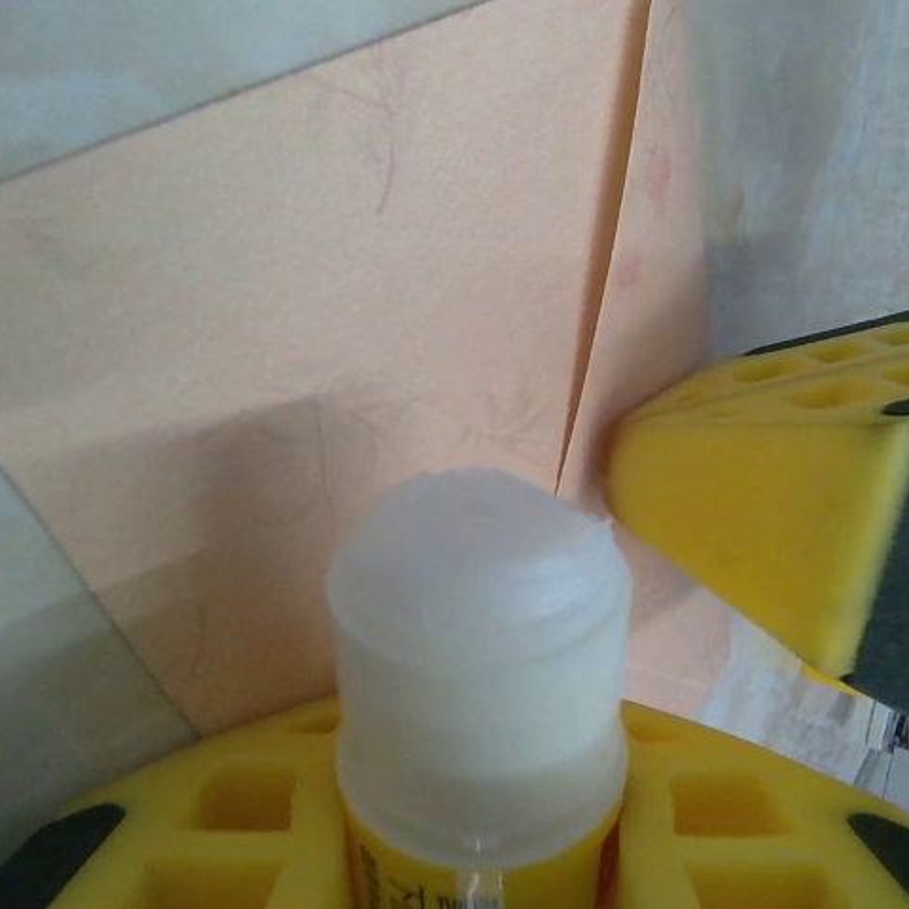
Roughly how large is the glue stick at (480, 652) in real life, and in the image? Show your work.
Real span ≈ 2.9 cm
Edges: (480, 470), (480, 870)
Span in the image = 870 - 470 = 400 px
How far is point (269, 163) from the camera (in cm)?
7.0
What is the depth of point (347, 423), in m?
0.083
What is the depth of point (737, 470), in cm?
9.7
